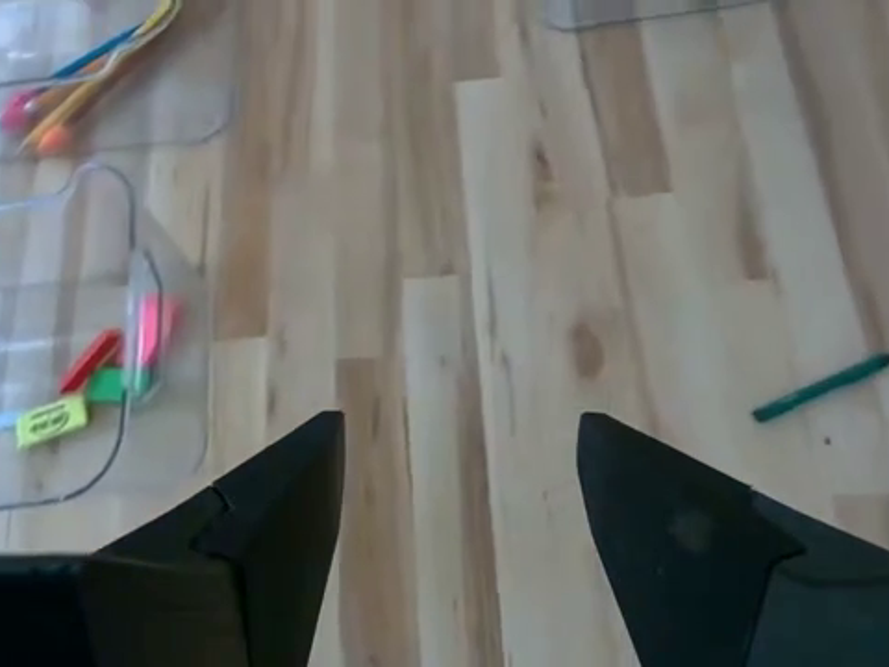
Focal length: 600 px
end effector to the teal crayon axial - 21.3 centimeters
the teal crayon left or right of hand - right
